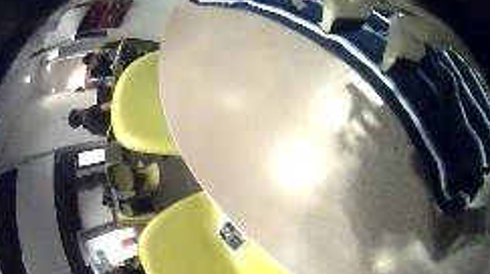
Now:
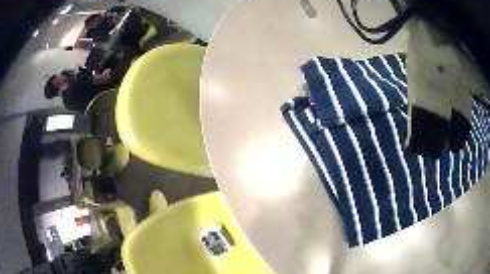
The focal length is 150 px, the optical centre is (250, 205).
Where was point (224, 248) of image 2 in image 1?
[241, 240]
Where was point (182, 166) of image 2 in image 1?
[169, 147]
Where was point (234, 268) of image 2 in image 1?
[253, 263]
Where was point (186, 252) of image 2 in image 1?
[205, 247]
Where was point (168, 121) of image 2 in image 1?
[153, 113]
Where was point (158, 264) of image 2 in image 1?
[174, 260]
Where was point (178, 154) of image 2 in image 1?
[164, 137]
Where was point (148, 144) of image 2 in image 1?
[136, 134]
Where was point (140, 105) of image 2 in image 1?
[128, 107]
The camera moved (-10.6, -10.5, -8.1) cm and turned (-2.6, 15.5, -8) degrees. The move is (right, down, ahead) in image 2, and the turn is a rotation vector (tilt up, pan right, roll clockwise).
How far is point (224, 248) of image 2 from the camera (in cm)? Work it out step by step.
Same point in image 1: (241, 240)
Lens distortion: small
Without the rotation = (241, 240) rotated by (2.6, -15.5, 8) degrees = (194, 230)
Disparity in x = 194 − 224 = -30 px
Pixels from centre = 194 − 250 = -56 px
Depth = (focal length × move right − pixels from centre × move ahead) / disparity = (150 × (-10.6) − (-56) × (-8.1)) / (-30) = (-1590 − 453.6) / (-30) = -2043.6 / (-30) = 68.1 cm
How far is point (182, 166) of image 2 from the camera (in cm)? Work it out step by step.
Same point in image 1: (169, 147)
Lens distortion: too large to triangulate
Depth ≈ 36.8 cm
